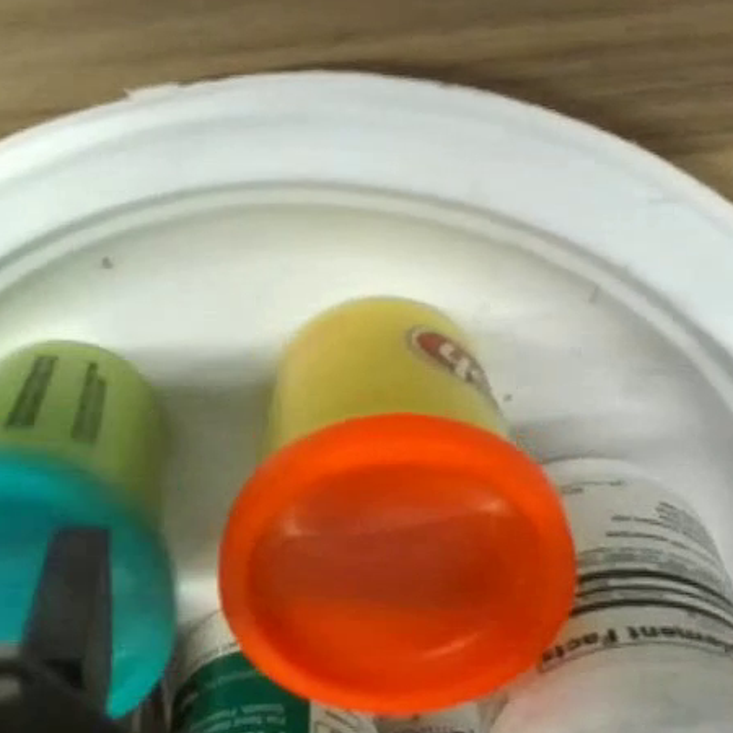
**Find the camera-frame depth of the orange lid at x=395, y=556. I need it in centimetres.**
16.7 cm or so.

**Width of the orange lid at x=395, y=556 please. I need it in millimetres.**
Looks like 49 mm.

